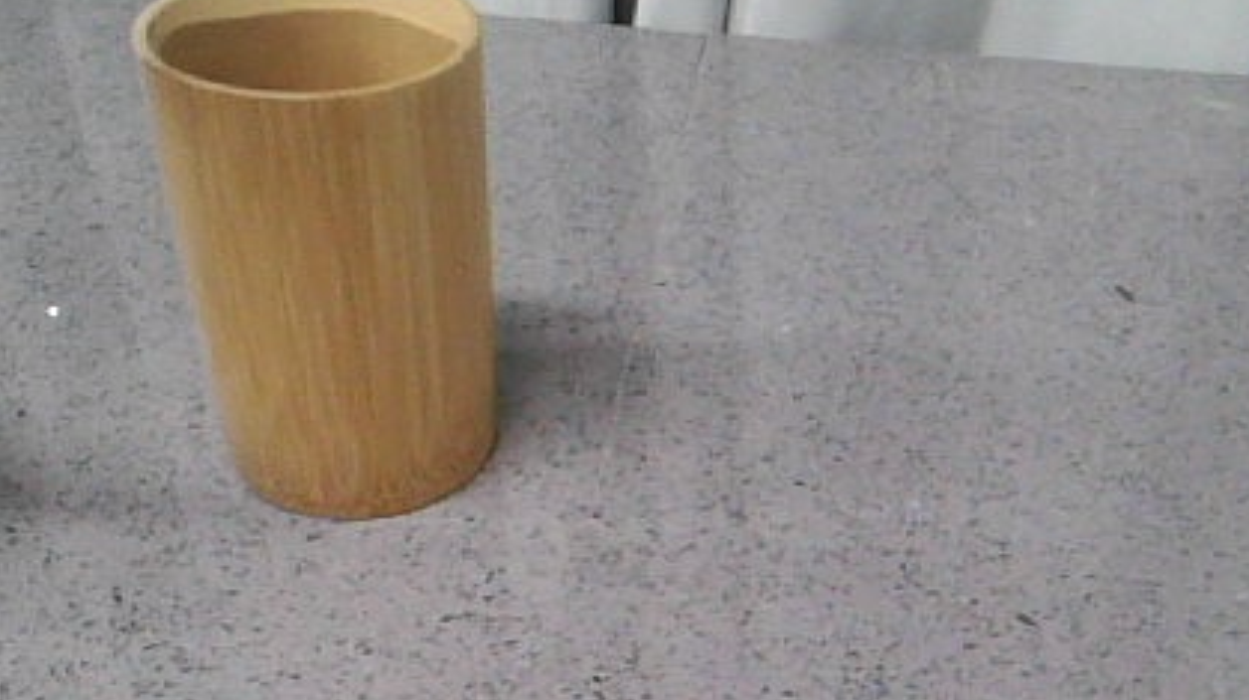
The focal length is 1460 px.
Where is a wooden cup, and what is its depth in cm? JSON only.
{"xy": [296, 287], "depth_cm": 34.2}
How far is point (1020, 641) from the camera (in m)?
0.39
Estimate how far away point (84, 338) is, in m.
0.47
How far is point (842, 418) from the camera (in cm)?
45.8
